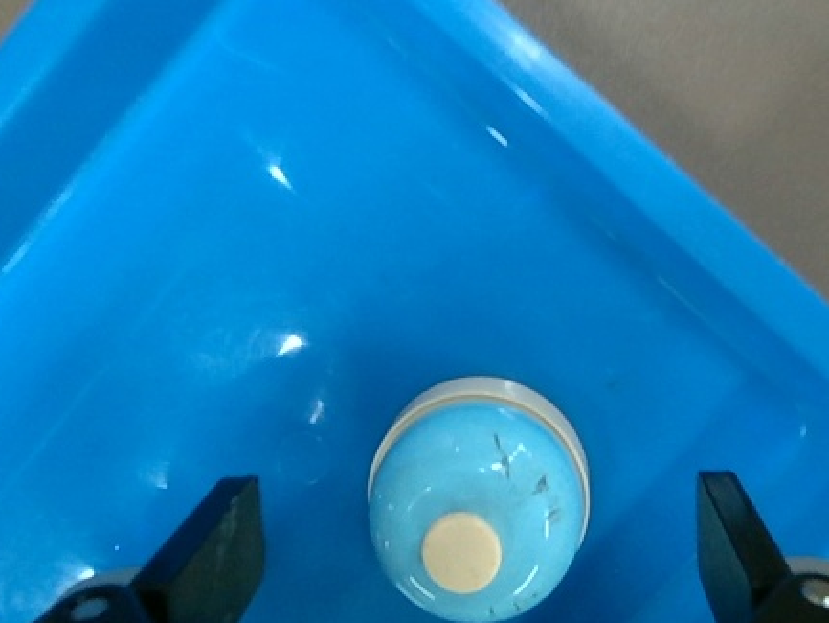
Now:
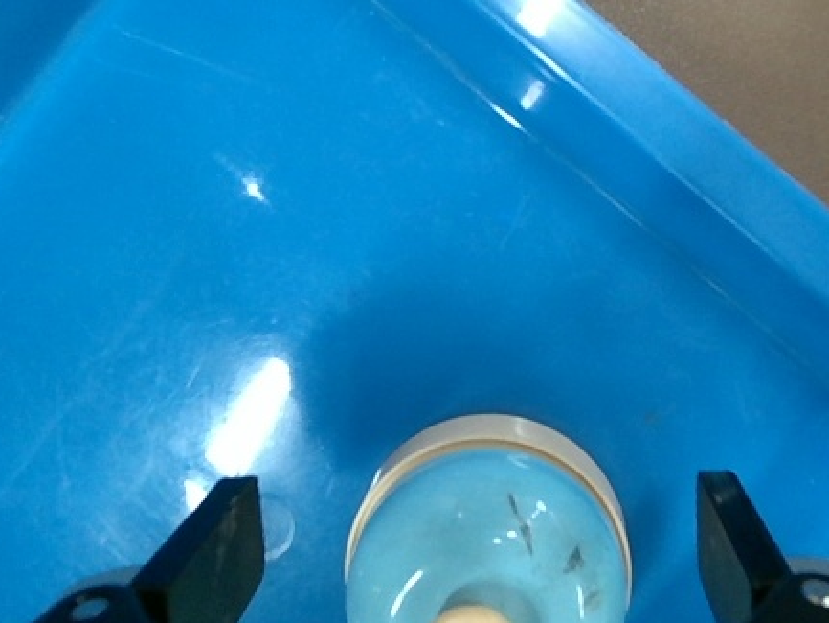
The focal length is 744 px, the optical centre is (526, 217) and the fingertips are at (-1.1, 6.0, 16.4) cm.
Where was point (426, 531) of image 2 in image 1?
[430, 462]
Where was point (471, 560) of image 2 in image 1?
[463, 483]
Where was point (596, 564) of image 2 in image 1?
[558, 490]
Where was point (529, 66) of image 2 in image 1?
[521, 109]
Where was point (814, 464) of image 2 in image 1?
[739, 425]
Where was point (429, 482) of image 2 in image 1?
[435, 424]
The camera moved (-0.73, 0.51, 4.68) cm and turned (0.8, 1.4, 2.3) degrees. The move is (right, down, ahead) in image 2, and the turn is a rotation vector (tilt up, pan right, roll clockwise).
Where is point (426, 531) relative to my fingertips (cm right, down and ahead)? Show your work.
In image 1: (430, 462)
Lens distortion: small
Without the rotation = (430, 462) rotated by (-0.8, -1.4, -2.3) degrees = (421, 478)
Parallax in y = 478 - 531 = -53 px
Pixels from centre = 478 - 217 = 261 px
Depth = (focal length * move down - pixels from centre * move ahead) / parallax = (744 * 0.51 - 261 * 4.68) / (-53) = (379.44 - 1221.48) / (-53) = -842.04 / (-53) = 15.9 cm
Right of the camera = (x - centre x) * depth / focal length = (426 - 526) * 15.9 / 744 = -2.1 cm
Down from the camera = (y - centre y) * depth / focal length = (531 - 217) * 15.9 / 744 = 6.7 cm
Offset = (right, down, depth) - fingertips = (-2.1, 6.7, 15.9) - (-1.1, 6.0, 16.4) = (-1.0, 0.7, -0.5) cm
If I closed now, would that point be between the fingertips? yes
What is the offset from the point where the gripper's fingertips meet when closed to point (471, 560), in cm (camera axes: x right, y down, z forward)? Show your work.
In image 1: (463, 483)
Lens distortion: small
Without the rotation = (463, 483) rotated by (-0.8, -1.4, -2.3) degrees = (455, 498)
Parallax in y = 498 - 560 = -62 px
Pixels from centre = 498 - 217 = 281 px
Depth = (focal length * move down - pixels from centre * move ahead) / parallax = (744 * 0.51 - 281 * 4.68) / (-62) = (379.44 - 1315.08) / (-62) = -935.64 / (-62) = 15.1 cm
Right of the camera = (x - centre x) * depth / focal length = (471 - 526) * 15.1 / 744 = -1.1 cm
Down from the camera = (y - centre y) * depth / focal length = (560 - 217) * 15.1 / 744 = 7.0 cm
Offset = (right, down, depth) - fingertips = (-1.1, 7.0, 15.1) - (-1.1, 6.0, 16.4) = (0.0, 1.0, -1.3) cm
If I closed now, would that point be between the fingertips? yes
